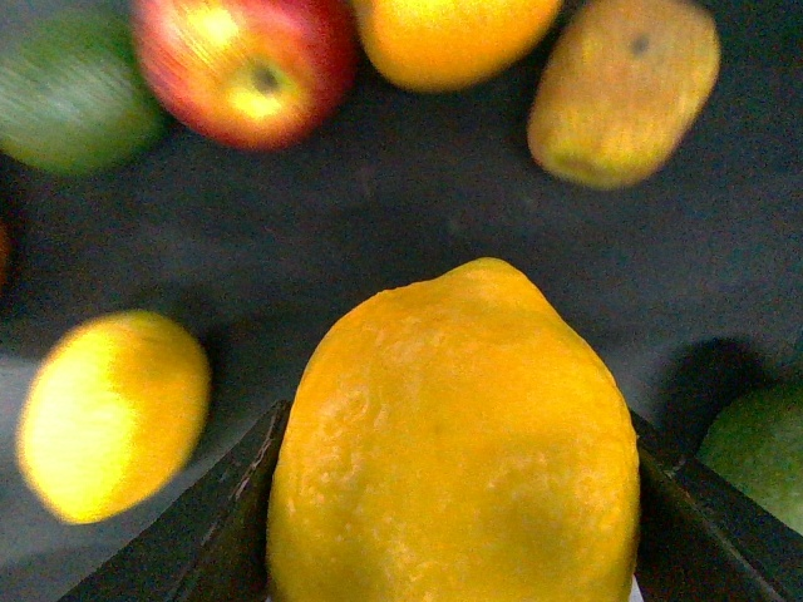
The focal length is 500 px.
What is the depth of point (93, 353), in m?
0.17
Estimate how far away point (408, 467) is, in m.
0.07
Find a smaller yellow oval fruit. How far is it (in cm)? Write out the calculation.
Location: (113, 420)
Edges: (51, 353), (174, 475)
Span in the image = sqrt((174 - 51)^2 + (475 - 353)^2) = 173 px
Actual span: about 6.1 cm
Depth = focal length * actual span / span in the image = 500 * 6.1 / 173 = 17.6 cm
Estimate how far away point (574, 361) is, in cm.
7.8
